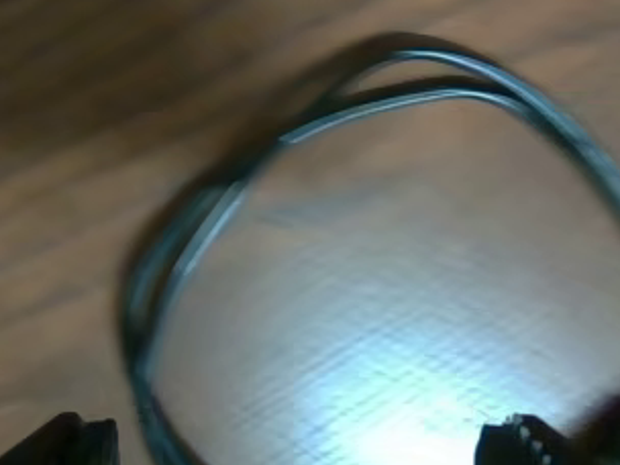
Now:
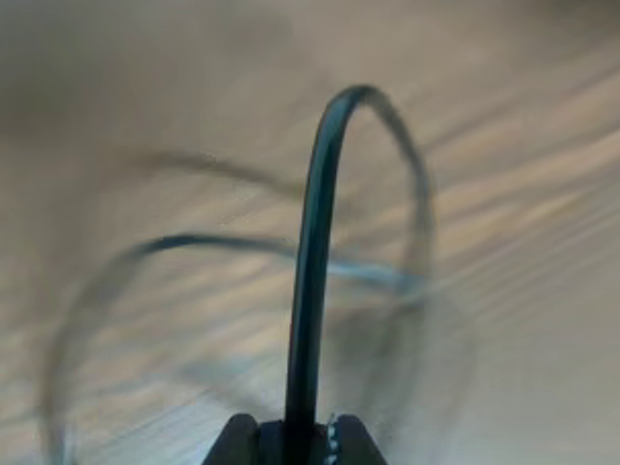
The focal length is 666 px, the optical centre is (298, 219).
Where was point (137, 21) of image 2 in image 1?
out of view
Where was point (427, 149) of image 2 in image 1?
out of view
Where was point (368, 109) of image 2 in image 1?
out of view
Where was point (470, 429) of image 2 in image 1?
out of view
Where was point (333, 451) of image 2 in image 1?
on the gripper
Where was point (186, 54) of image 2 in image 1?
out of view
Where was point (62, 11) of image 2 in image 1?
out of view
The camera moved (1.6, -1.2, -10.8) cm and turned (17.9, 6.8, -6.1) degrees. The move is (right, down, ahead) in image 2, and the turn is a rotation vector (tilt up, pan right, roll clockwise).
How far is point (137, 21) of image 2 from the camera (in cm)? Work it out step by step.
Match in image 1: out of view, so can't triangulate
Depth ≈ 29.5 cm
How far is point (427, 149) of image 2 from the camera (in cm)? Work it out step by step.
Match in image 1: out of view, so can't triangulate
Depth ≈ 31.3 cm
